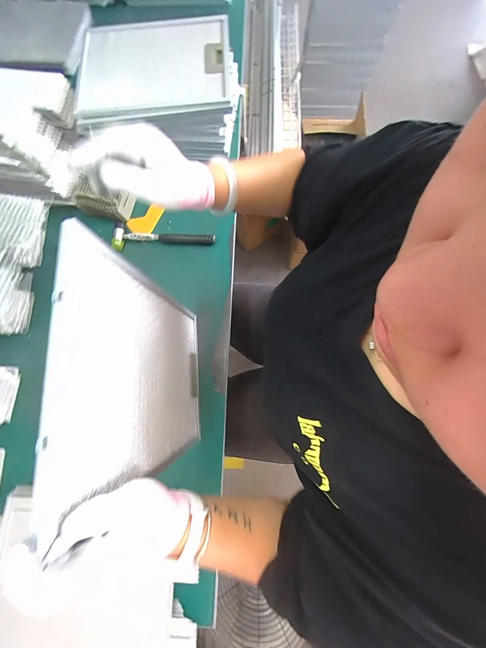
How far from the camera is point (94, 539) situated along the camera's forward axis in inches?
7.48

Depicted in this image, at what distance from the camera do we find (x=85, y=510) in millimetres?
191

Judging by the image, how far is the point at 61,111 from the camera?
59.3 centimetres

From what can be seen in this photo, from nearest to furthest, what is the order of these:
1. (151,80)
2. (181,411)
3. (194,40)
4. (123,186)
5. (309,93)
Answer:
(123,186) < (181,411) < (194,40) < (151,80) < (309,93)

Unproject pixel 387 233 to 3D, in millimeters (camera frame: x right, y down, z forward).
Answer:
(133, -83, 226)

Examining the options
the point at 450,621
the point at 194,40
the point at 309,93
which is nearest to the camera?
the point at 450,621

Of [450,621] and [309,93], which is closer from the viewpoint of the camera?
[450,621]

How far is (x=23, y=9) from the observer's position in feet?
2.501

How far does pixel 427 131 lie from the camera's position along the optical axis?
0.215 metres

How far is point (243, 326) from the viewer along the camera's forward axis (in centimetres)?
75.9

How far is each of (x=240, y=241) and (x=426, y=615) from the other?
51.19 inches

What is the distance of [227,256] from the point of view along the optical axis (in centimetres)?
58.8

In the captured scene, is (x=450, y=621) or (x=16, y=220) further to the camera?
(x=16, y=220)

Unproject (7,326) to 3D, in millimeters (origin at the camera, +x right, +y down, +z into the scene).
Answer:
(-491, 6, 511)

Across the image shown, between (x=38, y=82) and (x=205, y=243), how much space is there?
1.657 feet

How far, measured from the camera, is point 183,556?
0.254 metres

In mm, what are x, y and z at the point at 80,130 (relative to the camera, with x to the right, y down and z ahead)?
(-363, -432, 547)

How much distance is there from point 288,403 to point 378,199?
0.237 m

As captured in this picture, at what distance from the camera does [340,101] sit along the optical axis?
1.308m

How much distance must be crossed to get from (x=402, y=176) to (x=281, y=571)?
0.439 m

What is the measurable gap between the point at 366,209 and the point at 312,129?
1.102m

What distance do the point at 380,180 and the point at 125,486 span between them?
0.369 m
